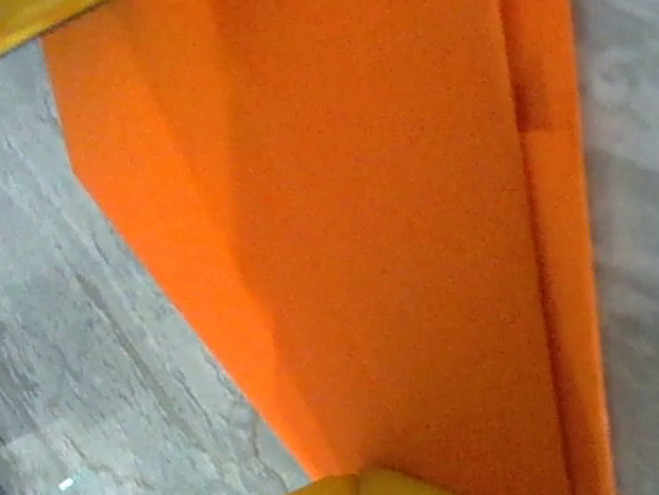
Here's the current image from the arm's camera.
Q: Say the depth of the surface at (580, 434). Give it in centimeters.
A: 6.6 cm
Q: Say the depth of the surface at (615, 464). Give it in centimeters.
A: 6.5 cm
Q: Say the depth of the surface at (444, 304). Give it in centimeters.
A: 7.3 cm
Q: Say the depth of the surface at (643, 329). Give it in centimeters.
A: 5.8 cm
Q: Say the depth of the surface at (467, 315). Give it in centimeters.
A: 7.1 cm
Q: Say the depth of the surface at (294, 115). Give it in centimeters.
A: 8.1 cm
